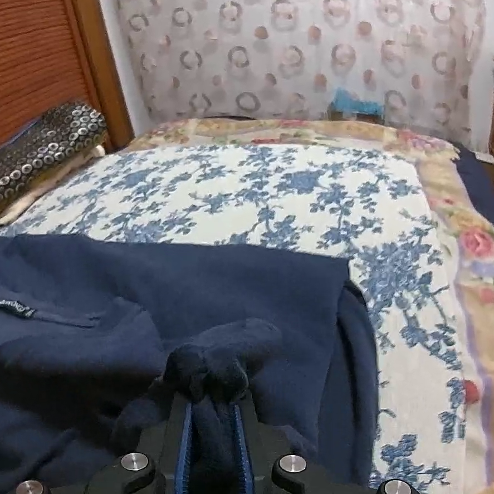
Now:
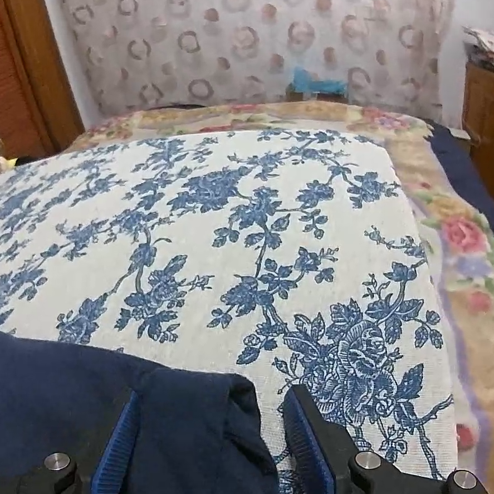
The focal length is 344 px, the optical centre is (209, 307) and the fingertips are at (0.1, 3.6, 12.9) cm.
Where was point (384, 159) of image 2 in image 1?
[415, 177]
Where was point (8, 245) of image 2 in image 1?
[147, 204]
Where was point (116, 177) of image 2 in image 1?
[226, 168]
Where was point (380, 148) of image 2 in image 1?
[412, 168]
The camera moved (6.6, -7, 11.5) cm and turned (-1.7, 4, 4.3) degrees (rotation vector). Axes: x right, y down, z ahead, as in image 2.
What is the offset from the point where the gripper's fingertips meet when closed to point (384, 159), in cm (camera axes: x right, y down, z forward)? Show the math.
Match in image 1: (415, 177)
Lens distortion: too large to triangulate
Depth ≈ 24.4 cm
Right of the camera ≈ 14.7 cm
Down from the camera ≈ -12.5 cm
From the fingertips = (right, down, depth) − fingertips = (14.7, -12.5, 24.4) − (0.1, 3.6, 12.9) = (14.6, -16.1, 11.5) cm
If I closed now, would that point be between the fingertips? no
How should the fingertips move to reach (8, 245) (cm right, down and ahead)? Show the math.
Match in image 1: (147, 204)
Lens distortion: too large to triangulate
Depth ≈ 25.8 cm
Right of the camera ≈ -17.5 cm
Down from the camera ≈ -5.3 cm
From the fingertips = (right, down, depth) − fingertips = (-17.5, -5.3, 25.8) − (0.1, 3.6, 12.9) = (-17.6, -8.9, 12.9) cm
If I closed now, would that point be between the fingertips? no
